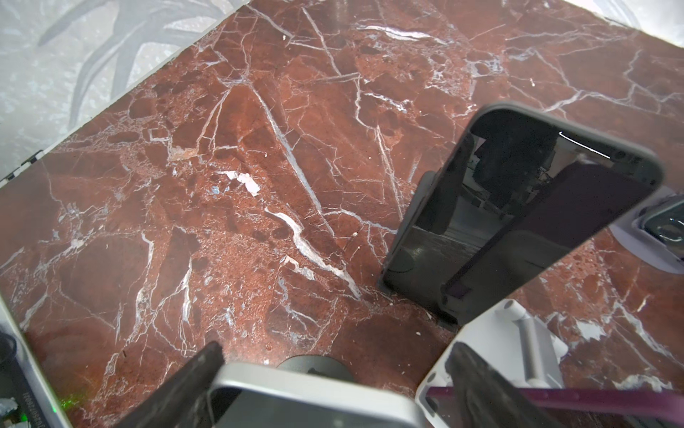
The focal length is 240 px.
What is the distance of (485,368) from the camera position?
0.075 m

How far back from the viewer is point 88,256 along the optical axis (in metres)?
0.247

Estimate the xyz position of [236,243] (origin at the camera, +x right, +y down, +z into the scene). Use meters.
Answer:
(-0.097, 0.026, 0.243)

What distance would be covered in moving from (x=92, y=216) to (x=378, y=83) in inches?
14.02

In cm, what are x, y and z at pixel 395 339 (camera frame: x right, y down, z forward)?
(5.3, 9.9, 20.7)

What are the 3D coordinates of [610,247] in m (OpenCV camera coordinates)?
(0.258, 0.027, 0.224)

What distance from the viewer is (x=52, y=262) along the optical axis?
24.6 cm

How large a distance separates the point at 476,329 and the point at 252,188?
24.6 cm

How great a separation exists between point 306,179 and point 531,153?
19.7cm

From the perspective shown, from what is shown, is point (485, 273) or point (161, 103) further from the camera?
point (161, 103)

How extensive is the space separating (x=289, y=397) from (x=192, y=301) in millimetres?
196

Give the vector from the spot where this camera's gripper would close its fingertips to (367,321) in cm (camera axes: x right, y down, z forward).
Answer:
(3.1, 3.6, 11.8)

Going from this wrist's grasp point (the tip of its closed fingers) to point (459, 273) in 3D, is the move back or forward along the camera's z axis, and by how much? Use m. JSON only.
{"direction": "forward", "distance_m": 0.063}

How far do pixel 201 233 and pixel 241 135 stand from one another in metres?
0.115

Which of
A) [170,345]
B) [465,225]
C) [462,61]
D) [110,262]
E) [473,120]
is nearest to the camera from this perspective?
[473,120]

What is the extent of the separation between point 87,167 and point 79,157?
0.78 inches

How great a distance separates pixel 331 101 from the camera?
0.975ft

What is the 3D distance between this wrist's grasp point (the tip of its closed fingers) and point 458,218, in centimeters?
9.6

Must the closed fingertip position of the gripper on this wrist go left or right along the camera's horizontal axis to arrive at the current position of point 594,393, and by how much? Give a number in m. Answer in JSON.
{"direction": "right", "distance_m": 0.089}

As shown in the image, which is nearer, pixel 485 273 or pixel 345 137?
pixel 485 273

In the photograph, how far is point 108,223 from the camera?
10.14 inches

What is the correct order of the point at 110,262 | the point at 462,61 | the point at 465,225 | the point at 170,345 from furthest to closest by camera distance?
1. the point at 462,61
2. the point at 110,262
3. the point at 170,345
4. the point at 465,225

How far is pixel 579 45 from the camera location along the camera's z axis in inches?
12.10

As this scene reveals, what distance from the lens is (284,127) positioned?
0.287 m

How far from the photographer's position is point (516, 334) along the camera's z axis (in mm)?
203

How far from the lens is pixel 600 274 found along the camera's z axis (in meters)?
0.216

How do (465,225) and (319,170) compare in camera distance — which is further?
(319,170)
